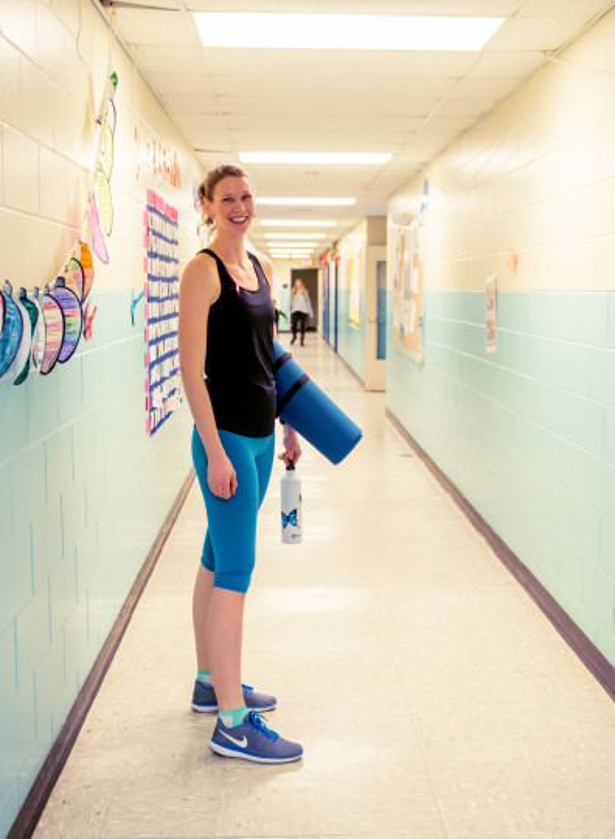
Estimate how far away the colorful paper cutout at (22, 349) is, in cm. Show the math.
Endpoints: (21, 301), (15, 385)
Physical span: about 16.6 cm
Span in the image = sqrt((21 - 15)^2 + (385 - 301)^2) = 84 px
Focal length: about 870 px
Distance = focal length * physical span / span in the image = 870 * 16.6 / 84 = 171.9 cm
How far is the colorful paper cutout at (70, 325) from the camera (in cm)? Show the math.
Endpoints: (61, 277), (68, 361)
Physical span: about 21.2 cm
Span in the image = sqrt((68 - 61)^2 + (361 - 277)^2) = 84 px
Distance = focal length * physical span / span in the image = 870 * 21.2 / 84 = 219.6 cm
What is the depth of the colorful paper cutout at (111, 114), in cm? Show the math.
Endpoints: (112, 99), (112, 133)
Physical span: about 11.4 cm
Span in the image = 133 - 99 = 34 px
Distance = focal length * physical span / span in the image = 870 * 11.4 / 34 = 291.7 cm
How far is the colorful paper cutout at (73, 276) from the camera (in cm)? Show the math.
Endpoints: (78, 259), (77, 297)
Physical span: about 9.9 cm
Span in the image = sqrt((78 - 77)^2 + (297 - 259)^2) = 38 px
Distance = focal length * physical span / span in the image = 870 * 9.9 / 38 = 226.7 cm
